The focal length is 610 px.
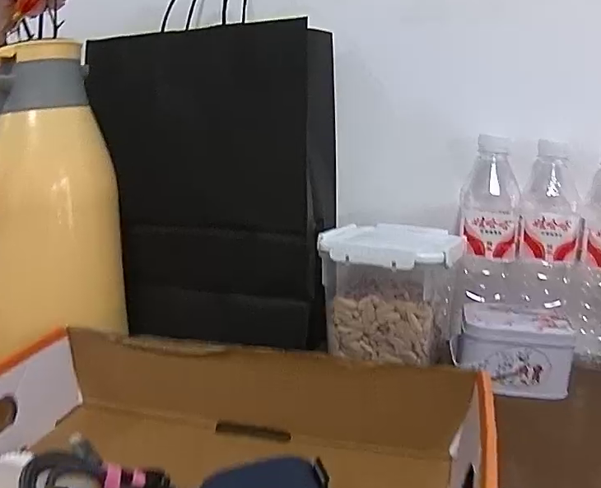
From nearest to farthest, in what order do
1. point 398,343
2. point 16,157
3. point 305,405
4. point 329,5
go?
point 305,405 → point 16,157 → point 398,343 → point 329,5

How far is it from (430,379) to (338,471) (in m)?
0.09

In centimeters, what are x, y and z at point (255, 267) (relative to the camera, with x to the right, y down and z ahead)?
(-4.3, 2.3, 58.8)

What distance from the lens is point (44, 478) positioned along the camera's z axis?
292mm

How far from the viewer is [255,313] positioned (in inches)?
23.39

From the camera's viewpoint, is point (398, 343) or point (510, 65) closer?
point (398, 343)

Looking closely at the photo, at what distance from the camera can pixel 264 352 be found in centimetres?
43.1

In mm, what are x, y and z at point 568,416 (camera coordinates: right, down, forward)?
(235, 142, 481)

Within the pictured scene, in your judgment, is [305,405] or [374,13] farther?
[374,13]

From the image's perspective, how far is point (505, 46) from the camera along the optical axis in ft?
1.96

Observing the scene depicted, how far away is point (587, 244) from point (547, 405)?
0.559 feet

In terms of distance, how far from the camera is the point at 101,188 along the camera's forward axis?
52.3cm

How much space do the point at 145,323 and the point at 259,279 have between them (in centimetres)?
14.3

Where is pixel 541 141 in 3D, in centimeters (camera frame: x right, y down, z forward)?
(24.2, -11.0, 58.5)

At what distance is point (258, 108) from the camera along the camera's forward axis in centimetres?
55.9

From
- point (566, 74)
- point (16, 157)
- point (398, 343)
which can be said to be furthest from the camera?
point (566, 74)

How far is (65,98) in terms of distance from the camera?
503 mm

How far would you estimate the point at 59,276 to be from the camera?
500 mm

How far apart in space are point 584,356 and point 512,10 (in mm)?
369

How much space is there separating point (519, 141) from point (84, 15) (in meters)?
0.54

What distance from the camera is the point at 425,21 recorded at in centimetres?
61.5

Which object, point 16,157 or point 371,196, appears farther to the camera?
point 371,196

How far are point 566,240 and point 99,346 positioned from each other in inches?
17.49
